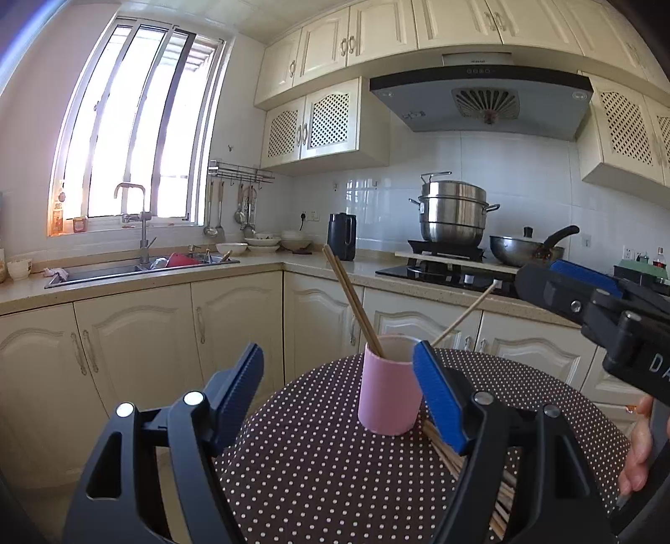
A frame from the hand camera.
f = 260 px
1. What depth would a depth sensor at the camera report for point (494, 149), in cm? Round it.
It's 99 cm away.
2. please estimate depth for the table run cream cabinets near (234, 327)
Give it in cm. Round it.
Roughly 94 cm.
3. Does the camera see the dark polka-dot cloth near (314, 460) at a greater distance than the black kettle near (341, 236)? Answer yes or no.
No.
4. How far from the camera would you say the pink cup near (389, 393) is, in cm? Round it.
Somewhere near 26 cm.
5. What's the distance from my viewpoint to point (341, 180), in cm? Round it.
The depth is 157 cm.
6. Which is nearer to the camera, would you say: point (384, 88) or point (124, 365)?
Point (124, 365) is closer to the camera.
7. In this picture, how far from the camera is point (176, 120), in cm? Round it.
Estimated at 109 cm.
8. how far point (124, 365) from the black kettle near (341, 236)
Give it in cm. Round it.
I get 107 cm.
